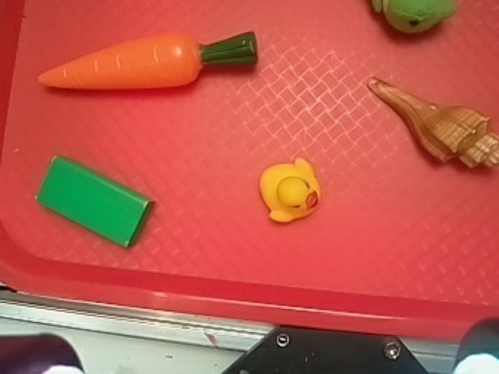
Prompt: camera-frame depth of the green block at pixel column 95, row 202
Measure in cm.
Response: 27.0 cm or so.

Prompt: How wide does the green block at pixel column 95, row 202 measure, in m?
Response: 0.031 m

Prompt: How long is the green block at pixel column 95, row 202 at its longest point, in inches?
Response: It comes to about 2.5 in.

